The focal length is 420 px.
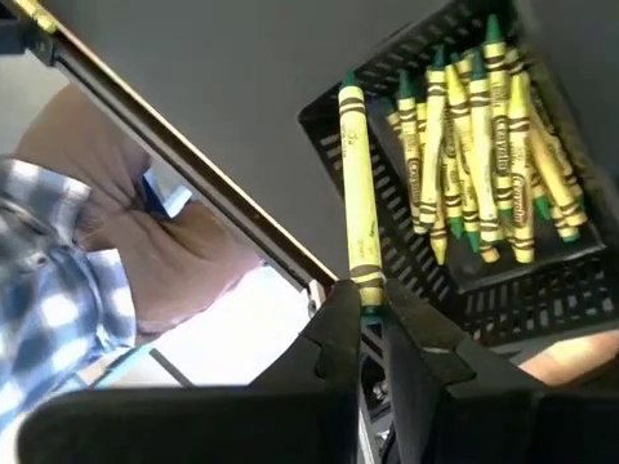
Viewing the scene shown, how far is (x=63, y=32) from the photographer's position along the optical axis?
34.5 centimetres

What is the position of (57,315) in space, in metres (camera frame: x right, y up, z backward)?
(-0.464, -0.154, -0.807)

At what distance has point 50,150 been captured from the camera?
811 mm

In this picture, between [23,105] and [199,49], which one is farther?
[23,105]

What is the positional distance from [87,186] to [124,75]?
0.555 m

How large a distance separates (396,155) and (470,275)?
0.278 feet

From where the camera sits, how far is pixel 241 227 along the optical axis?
32.8 cm

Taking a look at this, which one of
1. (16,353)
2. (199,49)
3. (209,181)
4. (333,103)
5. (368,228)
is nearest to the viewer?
(368,228)

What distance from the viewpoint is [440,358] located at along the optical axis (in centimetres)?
6.9

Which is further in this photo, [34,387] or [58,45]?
[34,387]

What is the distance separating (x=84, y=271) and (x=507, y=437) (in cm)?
90.4

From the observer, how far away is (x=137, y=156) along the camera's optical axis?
85.8 cm

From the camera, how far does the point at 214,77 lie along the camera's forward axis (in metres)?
0.293

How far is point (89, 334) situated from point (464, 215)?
0.850 m

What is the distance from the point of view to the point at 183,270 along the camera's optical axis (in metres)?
0.820

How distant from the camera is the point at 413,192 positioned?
22.8cm

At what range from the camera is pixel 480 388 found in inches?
2.39

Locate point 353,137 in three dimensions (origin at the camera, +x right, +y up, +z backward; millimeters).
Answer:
(14, 30, -134)

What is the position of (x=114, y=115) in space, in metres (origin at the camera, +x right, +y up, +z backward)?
(-0.155, 0.093, -0.345)

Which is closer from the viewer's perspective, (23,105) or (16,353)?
(16,353)

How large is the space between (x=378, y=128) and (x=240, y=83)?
10.4 centimetres

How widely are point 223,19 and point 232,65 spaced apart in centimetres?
2.7

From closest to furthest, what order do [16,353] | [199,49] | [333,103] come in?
[333,103]
[199,49]
[16,353]
